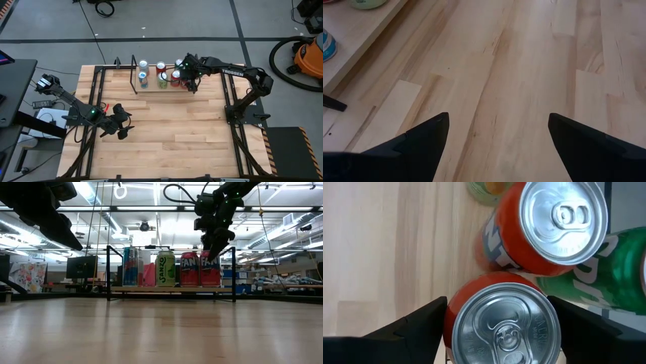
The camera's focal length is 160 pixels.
Which way is the green can at pixel column 621, row 269 from the gripper, left or right?

right

Using the camera on the wrist, should the hand be nudged up or down to point right at the green can at pixel column 621, row 269?

up

